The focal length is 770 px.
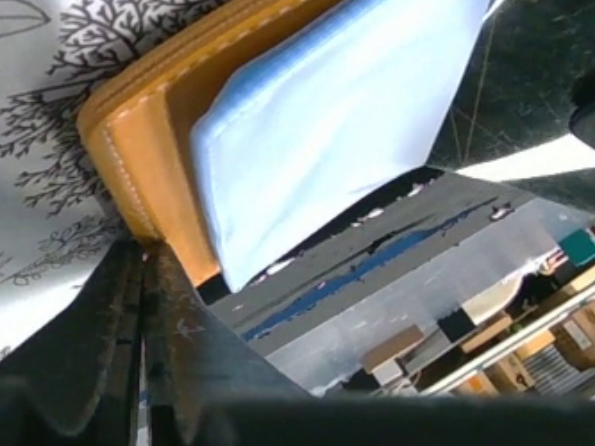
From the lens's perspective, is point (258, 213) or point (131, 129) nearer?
point (131, 129)

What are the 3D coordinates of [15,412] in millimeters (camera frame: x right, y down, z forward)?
(-13, 9, 35)

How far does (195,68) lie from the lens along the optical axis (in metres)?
0.094

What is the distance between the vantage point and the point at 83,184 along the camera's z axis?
4.51 inches

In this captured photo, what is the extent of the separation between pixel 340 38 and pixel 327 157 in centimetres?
3.4

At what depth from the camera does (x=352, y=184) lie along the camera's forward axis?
0.154m

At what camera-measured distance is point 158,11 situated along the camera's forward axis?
3.47 inches

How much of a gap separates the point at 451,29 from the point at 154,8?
0.182ft

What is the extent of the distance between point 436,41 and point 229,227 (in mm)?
45

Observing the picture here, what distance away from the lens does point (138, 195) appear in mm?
113

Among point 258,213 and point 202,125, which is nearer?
point 202,125

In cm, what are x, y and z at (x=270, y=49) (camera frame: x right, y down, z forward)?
(-0.4, -2.3, 10.0)

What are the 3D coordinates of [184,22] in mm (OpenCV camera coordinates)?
(-14, -25, 94)

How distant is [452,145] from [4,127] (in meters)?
0.104

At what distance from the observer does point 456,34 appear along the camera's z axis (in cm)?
12.8

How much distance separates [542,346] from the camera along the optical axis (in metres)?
4.063

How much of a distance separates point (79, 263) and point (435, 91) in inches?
2.83

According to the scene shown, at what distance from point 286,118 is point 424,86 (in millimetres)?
37

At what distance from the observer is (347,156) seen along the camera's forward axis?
0.138 m

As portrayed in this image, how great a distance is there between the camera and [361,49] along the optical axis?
10.9 cm
